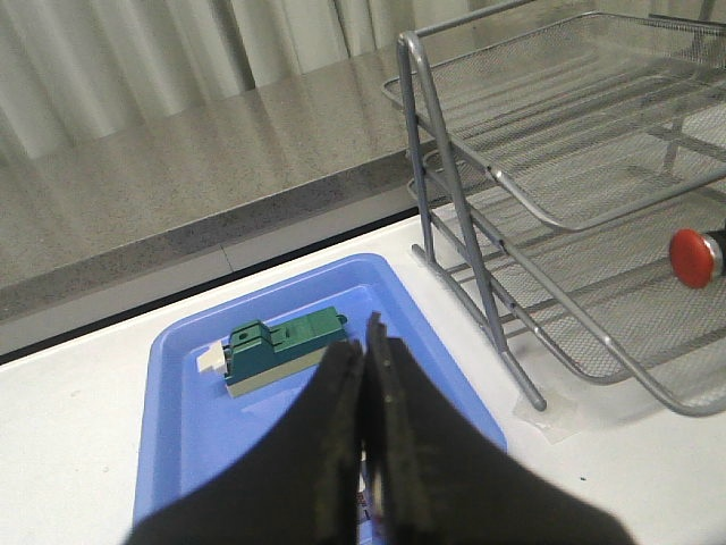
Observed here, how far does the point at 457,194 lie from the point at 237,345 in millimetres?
244

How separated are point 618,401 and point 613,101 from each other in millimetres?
256

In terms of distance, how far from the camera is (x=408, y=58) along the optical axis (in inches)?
17.28

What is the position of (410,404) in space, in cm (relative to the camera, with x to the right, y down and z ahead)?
(0.7, 2.4, 8.6)

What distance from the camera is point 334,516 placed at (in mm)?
65

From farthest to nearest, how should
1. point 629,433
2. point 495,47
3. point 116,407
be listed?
point 495,47 > point 116,407 > point 629,433

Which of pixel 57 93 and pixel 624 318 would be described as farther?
pixel 57 93

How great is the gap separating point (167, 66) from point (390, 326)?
88.6 centimetres

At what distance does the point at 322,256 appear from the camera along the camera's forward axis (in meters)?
0.71

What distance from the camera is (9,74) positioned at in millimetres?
1107

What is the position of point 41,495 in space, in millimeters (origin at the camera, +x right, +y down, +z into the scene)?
(-278, 214, 483)

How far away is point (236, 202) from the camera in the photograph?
68.1 centimetres

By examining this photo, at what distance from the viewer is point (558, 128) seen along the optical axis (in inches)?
19.01

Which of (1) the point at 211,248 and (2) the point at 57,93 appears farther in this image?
(2) the point at 57,93

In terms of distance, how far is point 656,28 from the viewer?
0.53m

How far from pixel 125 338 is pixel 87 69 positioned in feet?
2.36

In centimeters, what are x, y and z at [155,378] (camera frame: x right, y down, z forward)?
(-19.9, 12.6, 53.5)

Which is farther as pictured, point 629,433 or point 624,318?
point 624,318

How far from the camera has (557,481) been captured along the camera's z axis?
0.38m

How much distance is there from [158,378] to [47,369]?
204 millimetres

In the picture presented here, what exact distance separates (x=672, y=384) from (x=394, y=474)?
16.17 inches

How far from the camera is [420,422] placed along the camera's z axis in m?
0.08

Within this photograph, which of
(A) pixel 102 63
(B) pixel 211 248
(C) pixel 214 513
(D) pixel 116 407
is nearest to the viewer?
(C) pixel 214 513
